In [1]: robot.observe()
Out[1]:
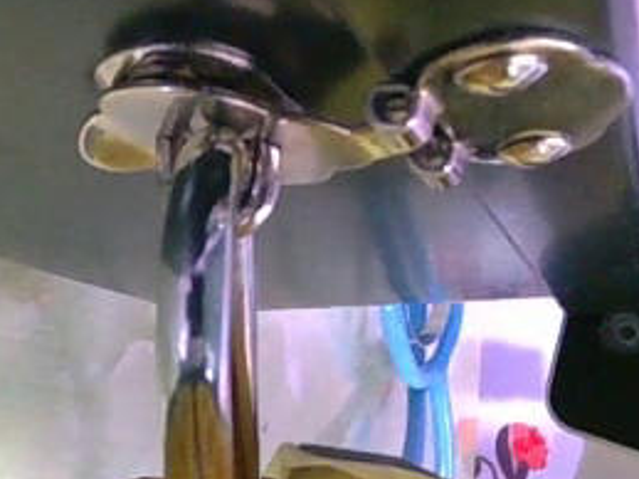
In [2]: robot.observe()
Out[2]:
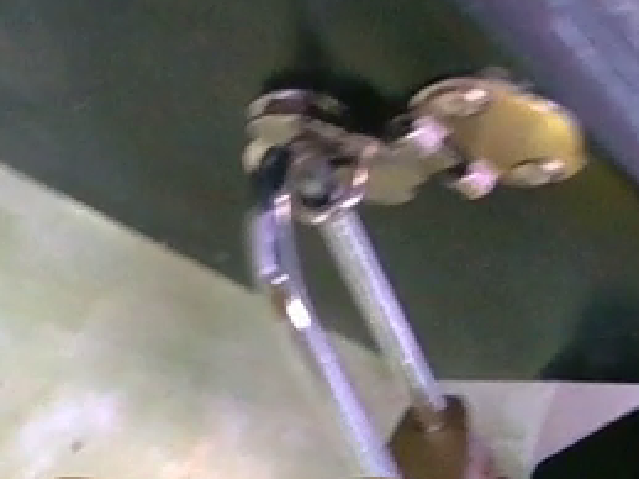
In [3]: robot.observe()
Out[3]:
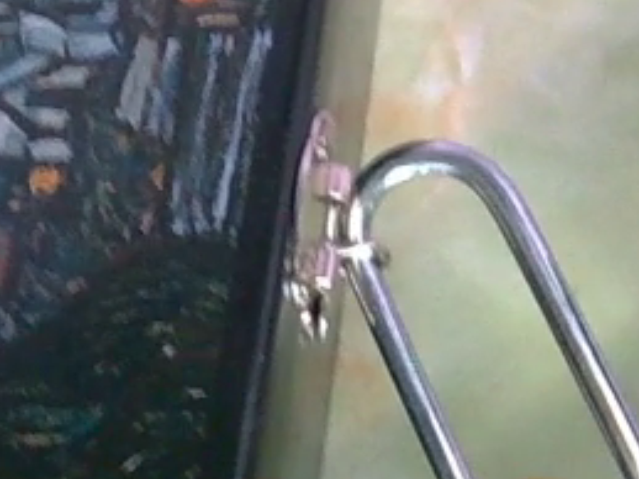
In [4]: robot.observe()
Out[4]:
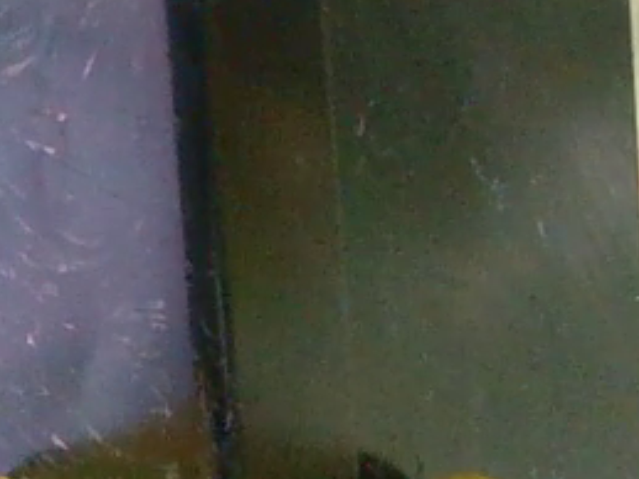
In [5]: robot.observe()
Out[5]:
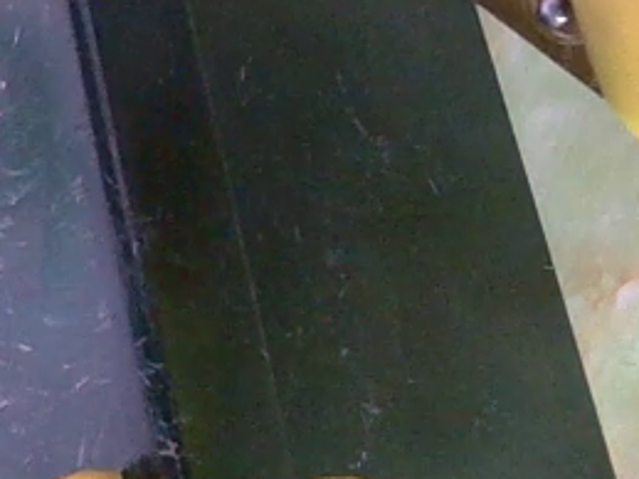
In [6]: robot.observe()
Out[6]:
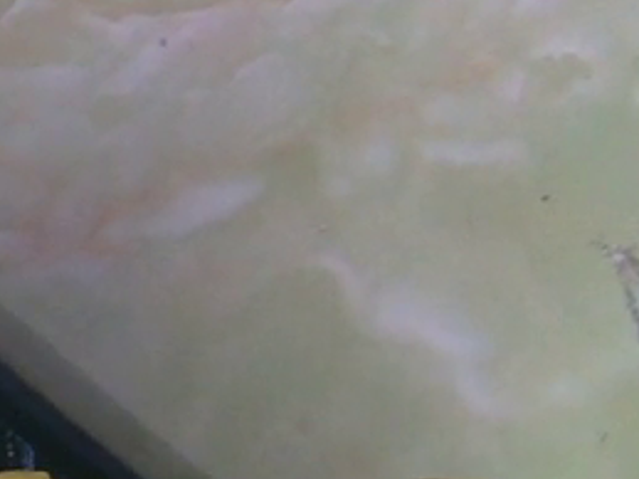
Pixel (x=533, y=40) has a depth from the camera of 20 cm.
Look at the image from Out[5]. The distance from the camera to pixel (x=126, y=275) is 9 cm.
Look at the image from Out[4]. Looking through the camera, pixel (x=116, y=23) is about 7 cm away.
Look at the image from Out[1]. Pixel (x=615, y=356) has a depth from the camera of 19 cm.
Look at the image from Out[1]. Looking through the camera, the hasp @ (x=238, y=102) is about 7 cm away.
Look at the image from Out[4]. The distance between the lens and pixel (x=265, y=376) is 7 cm.
